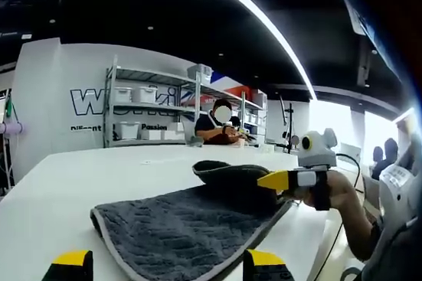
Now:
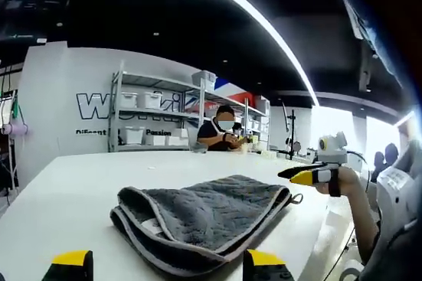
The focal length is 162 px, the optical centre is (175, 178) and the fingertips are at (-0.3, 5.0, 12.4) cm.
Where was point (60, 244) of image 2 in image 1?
[43, 248]
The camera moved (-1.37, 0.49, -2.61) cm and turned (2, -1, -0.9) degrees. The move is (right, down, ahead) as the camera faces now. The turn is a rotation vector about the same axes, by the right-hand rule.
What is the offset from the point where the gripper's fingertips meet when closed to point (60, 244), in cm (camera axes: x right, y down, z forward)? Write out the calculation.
In image 1: (43, 248)
Lens distortion: too large to triangulate
Estimated depth ~ 17.0 cm
Right of the camera ~ -16.2 cm
Down from the camera ~ 9.3 cm
From the fingertips = (right, down, depth) - fingertips = (-16.2, 9.3, 17.0) - (-0.3, 5.0, 12.4) = (-15.9, 4.3, 4.6) cm
Would the fingertips close on that exact spot? no
